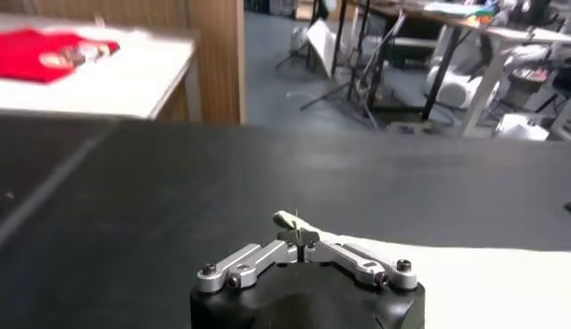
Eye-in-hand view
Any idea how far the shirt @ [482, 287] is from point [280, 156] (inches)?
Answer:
9.2 in.
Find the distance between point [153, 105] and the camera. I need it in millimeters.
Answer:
474 mm.
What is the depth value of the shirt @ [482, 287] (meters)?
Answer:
0.231 m.
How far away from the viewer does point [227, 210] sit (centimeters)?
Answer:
28.0 cm.
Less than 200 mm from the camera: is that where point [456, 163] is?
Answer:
No.
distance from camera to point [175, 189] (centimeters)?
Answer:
29.7 cm.
